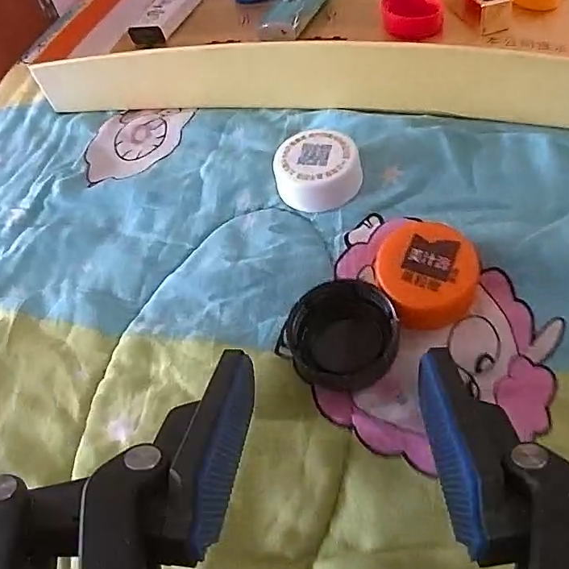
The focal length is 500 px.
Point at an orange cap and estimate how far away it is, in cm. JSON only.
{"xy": [428, 272], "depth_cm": 13.5}
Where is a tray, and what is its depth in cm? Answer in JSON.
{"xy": [362, 87], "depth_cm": 18.5}
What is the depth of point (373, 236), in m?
0.158
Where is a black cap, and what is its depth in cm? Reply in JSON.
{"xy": [343, 334], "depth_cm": 13.6}
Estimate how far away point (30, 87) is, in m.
0.253
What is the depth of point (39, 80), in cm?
20.9
